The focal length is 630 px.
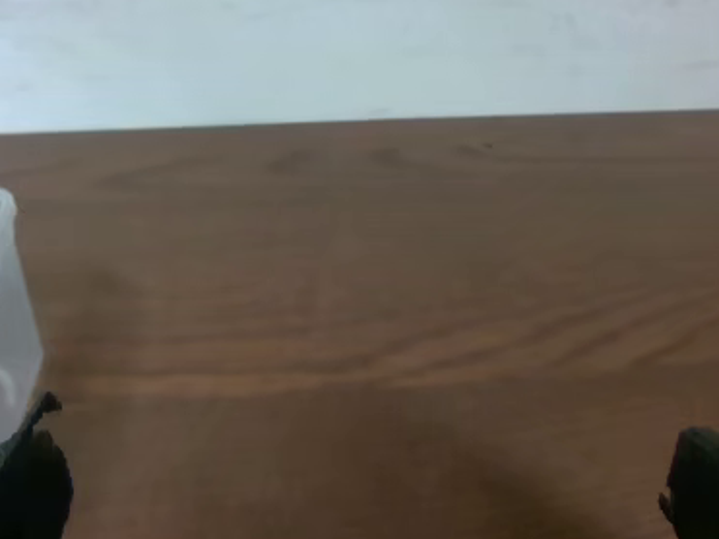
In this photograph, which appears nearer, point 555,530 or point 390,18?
point 555,530

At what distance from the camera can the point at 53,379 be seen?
13.17 inches

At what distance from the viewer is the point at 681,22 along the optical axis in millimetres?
590

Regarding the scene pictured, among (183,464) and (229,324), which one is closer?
(183,464)

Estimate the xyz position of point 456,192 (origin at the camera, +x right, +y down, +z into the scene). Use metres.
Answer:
(0.077, -0.061, 0.500)

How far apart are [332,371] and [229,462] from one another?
74 mm

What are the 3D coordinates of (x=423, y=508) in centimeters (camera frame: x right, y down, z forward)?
(2.8, 10.4, 27.6)

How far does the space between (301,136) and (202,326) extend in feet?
0.878

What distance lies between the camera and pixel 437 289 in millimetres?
399

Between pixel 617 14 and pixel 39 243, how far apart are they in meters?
0.534

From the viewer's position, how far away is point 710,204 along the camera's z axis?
49.0cm

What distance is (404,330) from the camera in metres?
0.368

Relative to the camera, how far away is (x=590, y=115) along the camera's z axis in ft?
2.077

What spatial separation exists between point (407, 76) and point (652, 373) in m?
0.366

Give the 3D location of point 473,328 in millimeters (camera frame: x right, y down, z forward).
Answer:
(67, 34, 370)

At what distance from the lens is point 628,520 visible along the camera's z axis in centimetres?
27.2

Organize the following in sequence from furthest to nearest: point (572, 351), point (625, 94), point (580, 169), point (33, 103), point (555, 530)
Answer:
point (625, 94) > point (33, 103) > point (580, 169) > point (572, 351) > point (555, 530)

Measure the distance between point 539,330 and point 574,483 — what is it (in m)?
0.103

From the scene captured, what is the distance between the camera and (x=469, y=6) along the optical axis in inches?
22.14

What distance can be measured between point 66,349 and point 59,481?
28.4 cm

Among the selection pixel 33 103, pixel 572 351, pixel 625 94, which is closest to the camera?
pixel 572 351

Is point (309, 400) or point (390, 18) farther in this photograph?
point (390, 18)

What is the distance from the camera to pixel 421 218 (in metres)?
0.469
